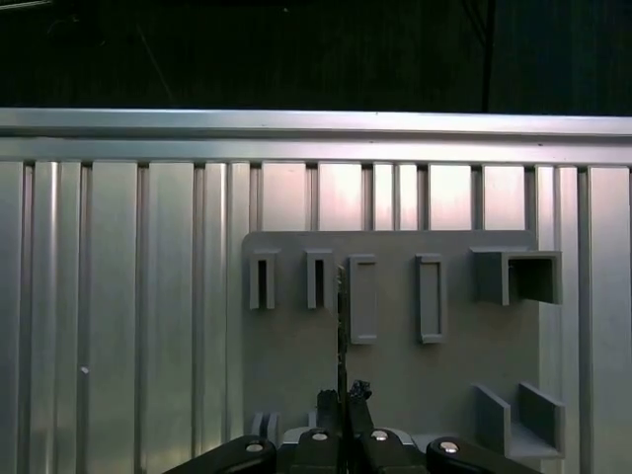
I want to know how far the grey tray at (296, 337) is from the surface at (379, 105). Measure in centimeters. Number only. 96.8
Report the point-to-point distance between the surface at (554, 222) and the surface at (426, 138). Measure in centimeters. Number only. 11.3
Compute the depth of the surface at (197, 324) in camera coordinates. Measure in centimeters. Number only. 27.3
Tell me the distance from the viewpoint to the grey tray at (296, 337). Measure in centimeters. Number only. 26.8
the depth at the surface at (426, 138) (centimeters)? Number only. 28.2
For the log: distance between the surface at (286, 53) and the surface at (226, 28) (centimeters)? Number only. 18.4
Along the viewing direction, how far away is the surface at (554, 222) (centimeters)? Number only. 28.4
